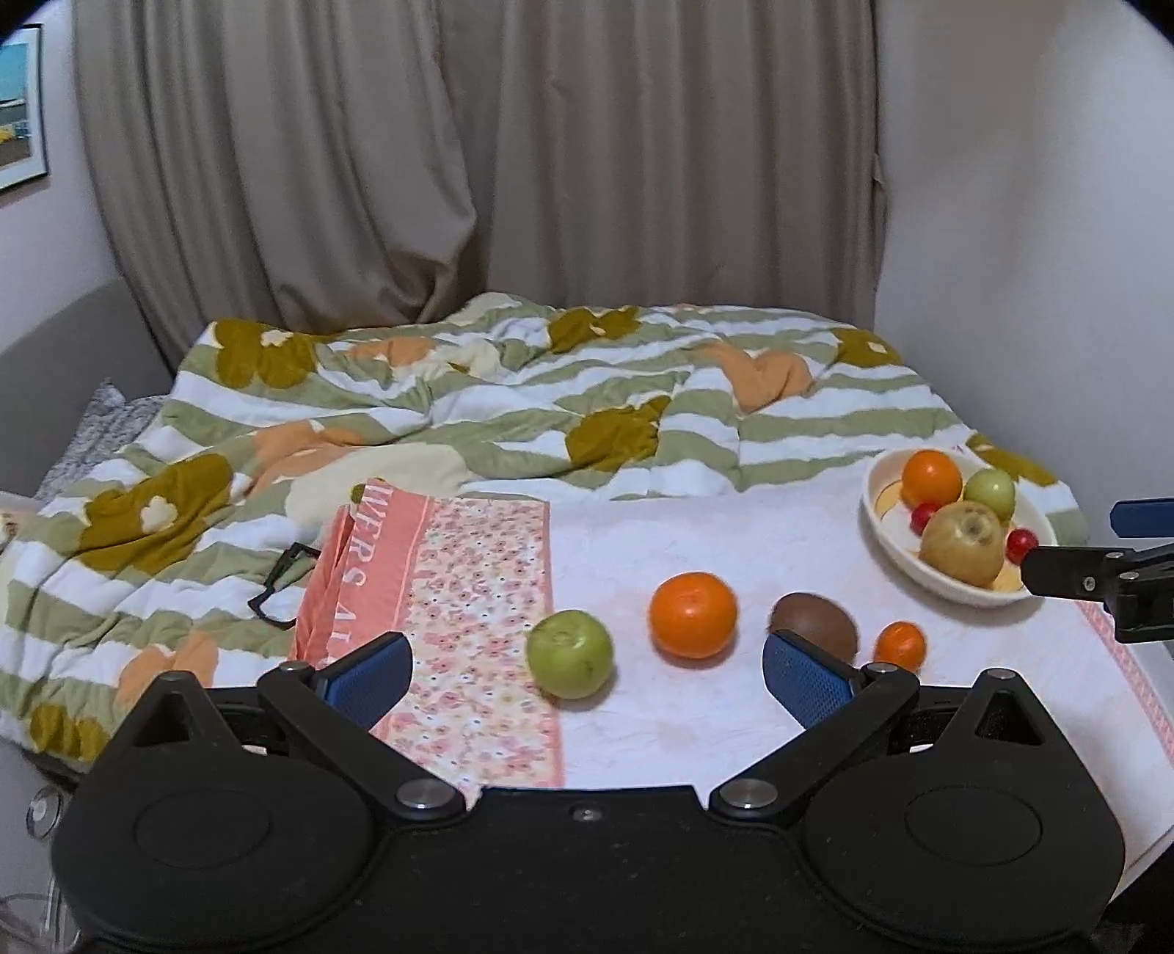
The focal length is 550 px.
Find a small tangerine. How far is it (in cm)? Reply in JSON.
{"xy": [899, 646], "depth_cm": 30.5}
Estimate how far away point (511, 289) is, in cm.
138.2
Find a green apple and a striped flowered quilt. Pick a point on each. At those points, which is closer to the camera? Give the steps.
Green apple: at (569, 654), depth: about 30.5 cm
Striped flowered quilt: at (441, 412), depth: about 95.3 cm
Compare the depths: 30.5 < 95.3
Answer: green apple
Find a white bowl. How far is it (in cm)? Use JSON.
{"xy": [892, 547], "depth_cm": 36.7}
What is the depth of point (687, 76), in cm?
101.3
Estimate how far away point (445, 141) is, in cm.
101.5
